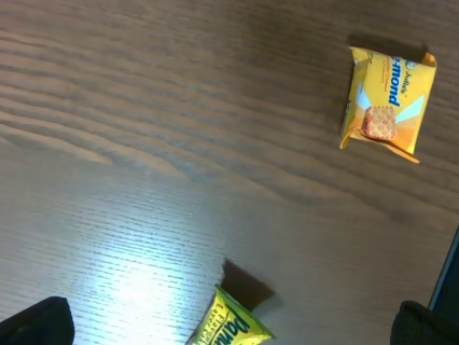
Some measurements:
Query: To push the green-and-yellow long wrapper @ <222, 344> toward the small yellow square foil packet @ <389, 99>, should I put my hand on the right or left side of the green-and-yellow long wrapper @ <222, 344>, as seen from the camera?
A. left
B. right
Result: A
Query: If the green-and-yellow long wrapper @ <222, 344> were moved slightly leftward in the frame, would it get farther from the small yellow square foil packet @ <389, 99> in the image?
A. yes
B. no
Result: A
